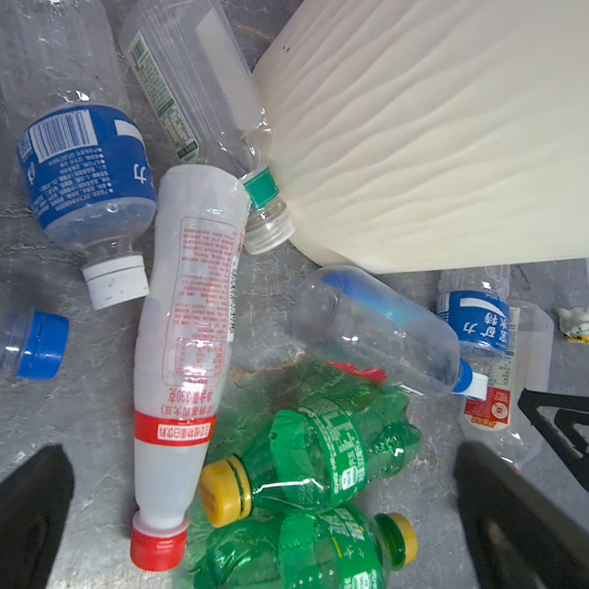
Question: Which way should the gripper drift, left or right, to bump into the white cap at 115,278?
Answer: Left.

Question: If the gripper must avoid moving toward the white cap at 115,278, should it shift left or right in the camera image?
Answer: Right.

